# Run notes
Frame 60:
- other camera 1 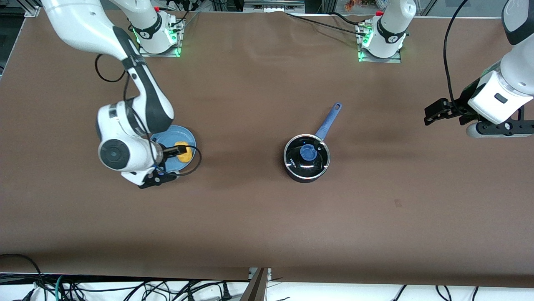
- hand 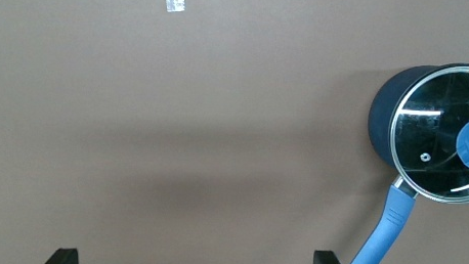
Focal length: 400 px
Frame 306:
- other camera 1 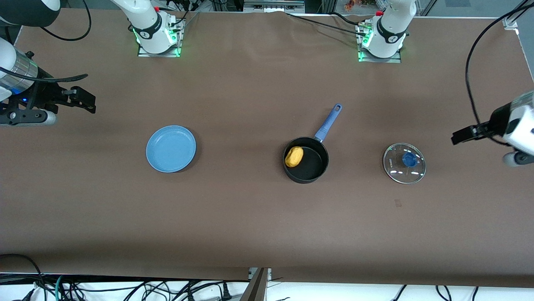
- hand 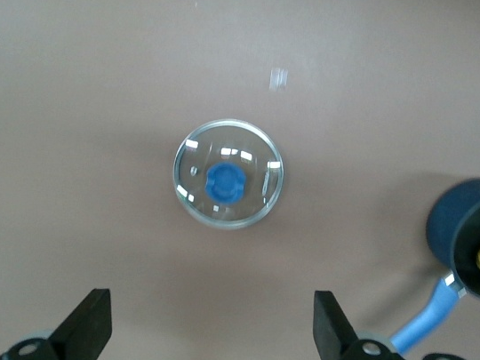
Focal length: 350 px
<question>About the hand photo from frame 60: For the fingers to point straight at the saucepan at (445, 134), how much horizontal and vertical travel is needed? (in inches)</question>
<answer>I'd say 10.8 in to the right and 0.2 in up.</answer>
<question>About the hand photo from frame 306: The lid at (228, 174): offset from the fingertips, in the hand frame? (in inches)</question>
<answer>0.0 in to the right, 0.9 in up and 12.8 in forward from the fingertips.</answer>
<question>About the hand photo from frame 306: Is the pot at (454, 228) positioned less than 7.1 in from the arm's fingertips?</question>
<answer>No</answer>
